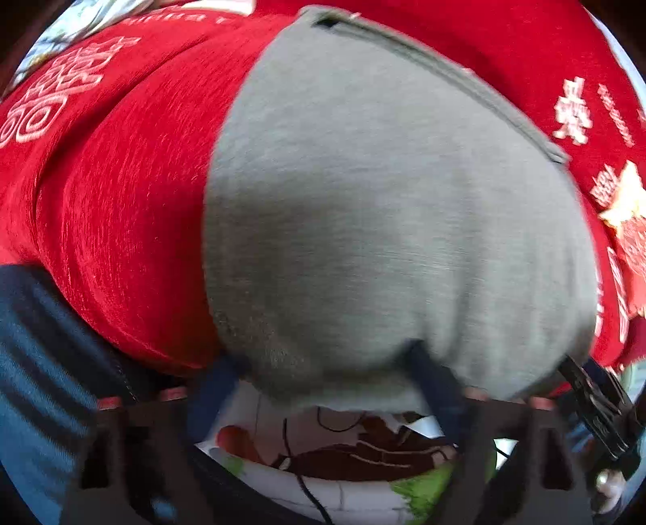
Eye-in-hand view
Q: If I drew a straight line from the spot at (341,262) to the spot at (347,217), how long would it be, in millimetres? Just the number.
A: 18
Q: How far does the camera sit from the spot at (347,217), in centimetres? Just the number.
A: 9.5
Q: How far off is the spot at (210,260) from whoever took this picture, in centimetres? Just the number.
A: 8.8
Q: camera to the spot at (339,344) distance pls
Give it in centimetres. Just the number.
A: 9.4
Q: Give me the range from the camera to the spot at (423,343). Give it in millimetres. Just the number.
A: 98
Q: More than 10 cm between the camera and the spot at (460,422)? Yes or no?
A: No
